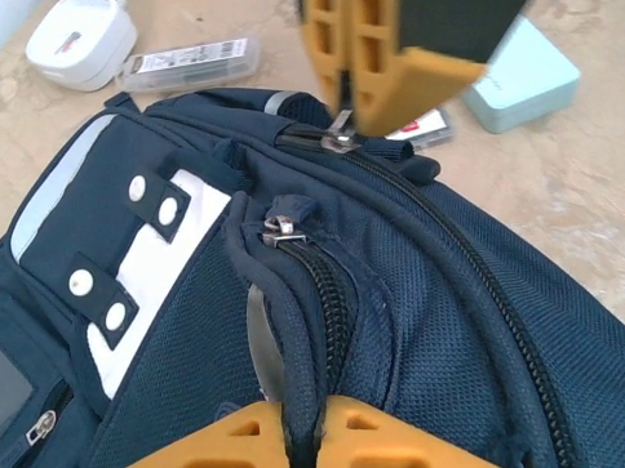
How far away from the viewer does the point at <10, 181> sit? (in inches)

17.6 inches

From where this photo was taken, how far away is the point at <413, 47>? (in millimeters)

130 millimeters

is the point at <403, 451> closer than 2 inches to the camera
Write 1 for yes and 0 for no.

0

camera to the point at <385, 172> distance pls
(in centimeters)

15.3 centimeters

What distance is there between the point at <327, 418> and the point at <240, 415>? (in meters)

0.014 meters

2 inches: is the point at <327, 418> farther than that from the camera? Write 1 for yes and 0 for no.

1

